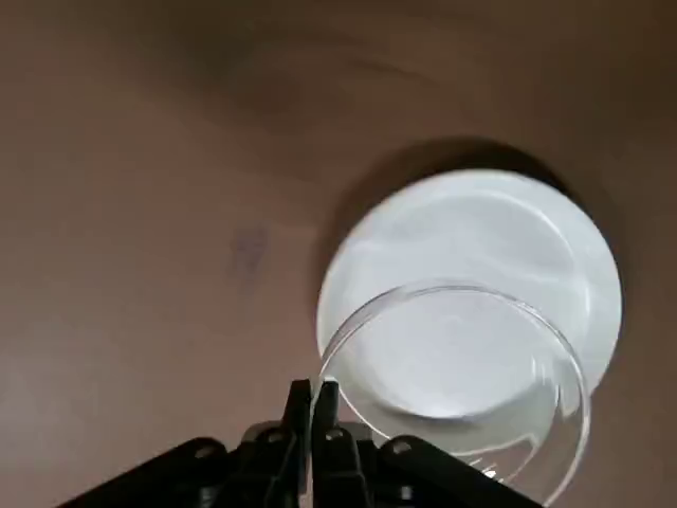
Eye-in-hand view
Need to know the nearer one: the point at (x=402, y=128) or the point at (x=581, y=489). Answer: The point at (x=402, y=128)
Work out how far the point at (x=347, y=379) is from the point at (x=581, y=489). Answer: Roughly 19.6 cm
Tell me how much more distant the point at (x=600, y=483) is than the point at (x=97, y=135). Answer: Roughly 5.9 cm
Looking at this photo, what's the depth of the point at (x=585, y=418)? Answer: Roughly 25.7 cm
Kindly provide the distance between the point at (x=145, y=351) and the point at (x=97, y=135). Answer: Roughly 13.5 cm
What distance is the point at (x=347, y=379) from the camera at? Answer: Roughly 26.0 cm
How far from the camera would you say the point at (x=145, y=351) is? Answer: Roughly 26.3 cm
